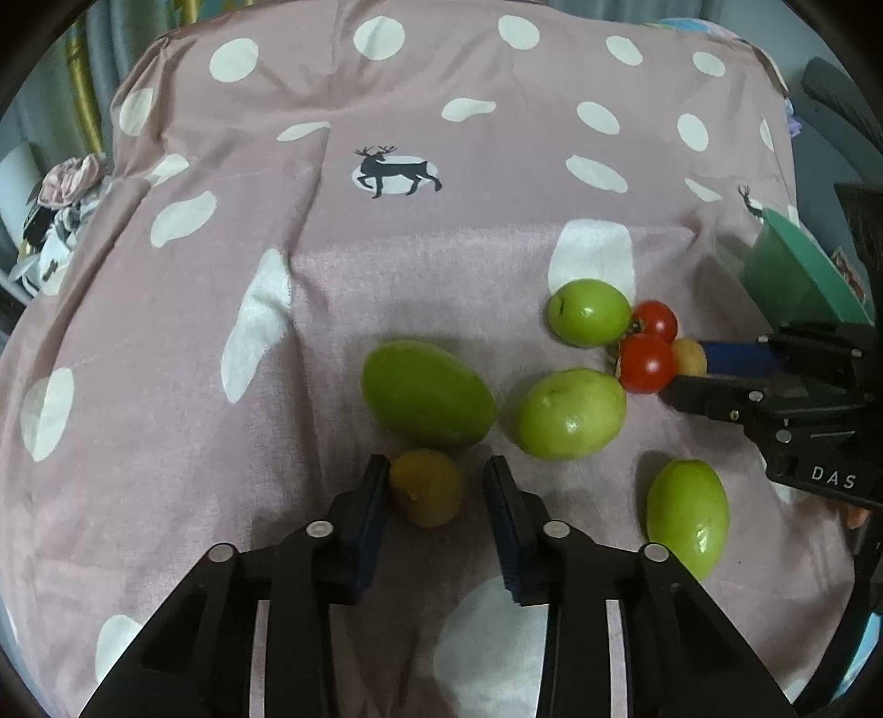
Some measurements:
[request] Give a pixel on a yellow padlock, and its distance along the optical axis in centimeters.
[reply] There isn't a yellow padlock in this view.
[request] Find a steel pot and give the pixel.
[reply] I don't see any steel pot in this image.
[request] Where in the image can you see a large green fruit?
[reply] [427, 394]
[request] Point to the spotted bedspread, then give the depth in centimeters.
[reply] [441, 232], 15.6 centimeters
